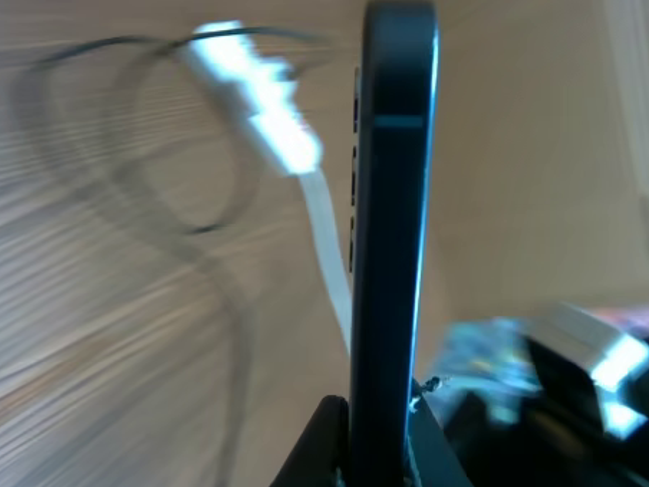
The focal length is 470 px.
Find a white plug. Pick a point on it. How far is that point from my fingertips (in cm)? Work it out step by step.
Where the fingertips would meet: at (348, 419), depth ≈ 9.5 cm
White plug: at (244, 78), depth ≈ 53.0 cm
Ahead = object depth - fingertip depth = 53.0 - 9.5 = 43.5 cm
Right of the fingertips ≈ -12.2 cm
Down from the fingertips ≈ -23.4 cm
Distance = sqrt(ahead^2 + right^2 + down^2) = sqrt(43.5^2 + (-12.2)^2 + (-23.4)^2) = 50.9 cm
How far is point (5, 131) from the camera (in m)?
0.346
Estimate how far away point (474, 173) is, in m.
0.966
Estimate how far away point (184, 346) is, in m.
0.452
